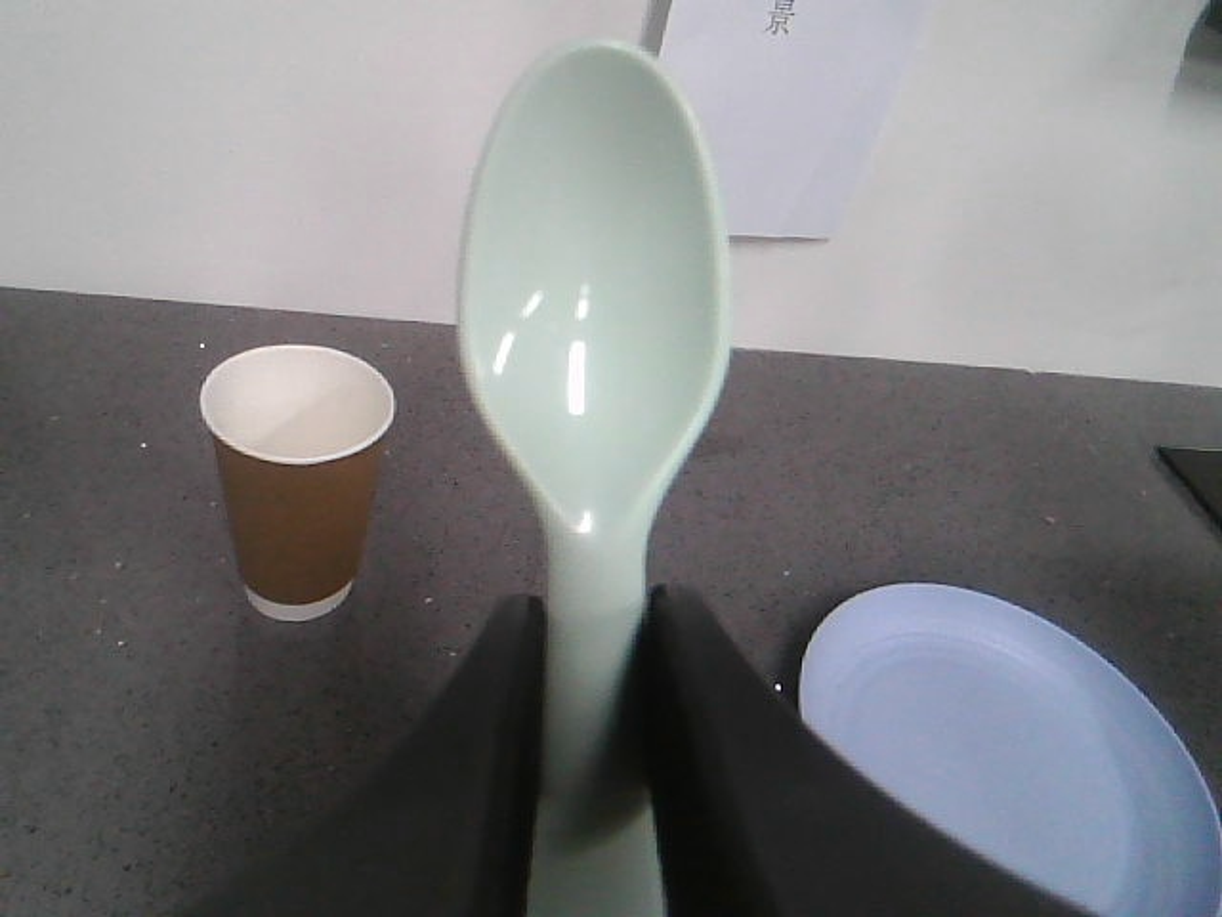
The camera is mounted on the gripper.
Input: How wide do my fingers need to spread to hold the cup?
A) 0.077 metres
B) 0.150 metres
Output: A) 0.077 metres
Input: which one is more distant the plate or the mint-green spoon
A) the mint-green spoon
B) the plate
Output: B) the plate
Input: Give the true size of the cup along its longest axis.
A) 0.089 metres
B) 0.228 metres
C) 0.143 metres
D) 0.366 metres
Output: C) 0.143 metres
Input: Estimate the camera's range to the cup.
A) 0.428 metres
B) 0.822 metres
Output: A) 0.428 metres
